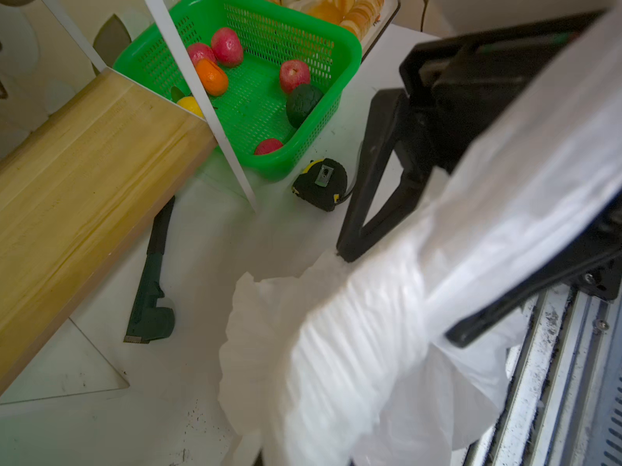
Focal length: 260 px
The surface at (280, 143) or the surface at (303, 129), which one's closer?
Options: the surface at (280, 143) | the surface at (303, 129)
the surface at (303, 129)
Tell me the distance from the camera to the surface at (321, 22).
Options: 32.6 in | 16.1 in
16.1 in
Depth of the surface at (276, 79) from the viewer?
Options: 19.9 in | 39.1 in
19.9 in
Which is more close to camera, the surface at (288, 26) or the surface at (290, 375)?
Options: the surface at (290, 375) | the surface at (288, 26)
the surface at (290, 375)
Next, the distance between the surface at (290, 375) and the surface at (276, 79).
Options: 216.0 in | 46.2 in | 21.3 in | 99.9 in
21.3 in
How much distance separates the camera from the surface at (266, 22)?
Options: 18.1 in | 9.1 in | 36.2 in
18.1 in
distance the surface at (303, 129) and the surface at (280, 143)
Options: 2.5 in | 4.8 in
2.5 in
